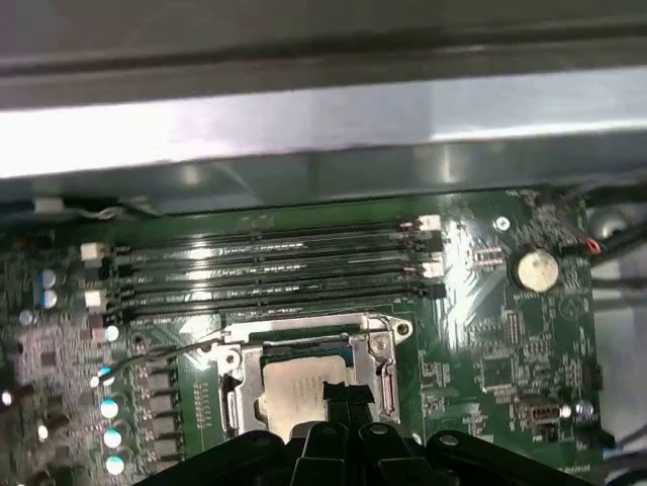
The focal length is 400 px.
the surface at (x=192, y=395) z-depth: 193 mm
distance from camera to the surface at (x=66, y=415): 191 mm
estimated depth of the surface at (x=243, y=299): 192 mm
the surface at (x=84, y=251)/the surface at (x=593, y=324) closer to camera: the surface at (x=84, y=251)
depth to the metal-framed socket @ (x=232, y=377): 190 mm
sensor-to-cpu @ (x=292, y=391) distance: 186 mm
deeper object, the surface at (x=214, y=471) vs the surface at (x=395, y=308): the surface at (x=395, y=308)
